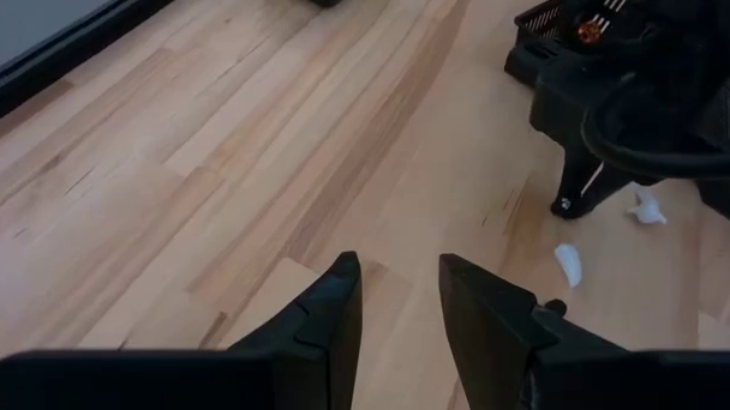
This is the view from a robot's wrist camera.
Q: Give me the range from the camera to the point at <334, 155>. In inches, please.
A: approximately 12.4 in
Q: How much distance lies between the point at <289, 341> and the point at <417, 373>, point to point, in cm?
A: approximately 19.4 cm
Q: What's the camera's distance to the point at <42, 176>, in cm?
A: approximately 28.5 cm
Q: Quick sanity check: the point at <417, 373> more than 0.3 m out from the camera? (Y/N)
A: N
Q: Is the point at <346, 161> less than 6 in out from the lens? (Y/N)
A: N
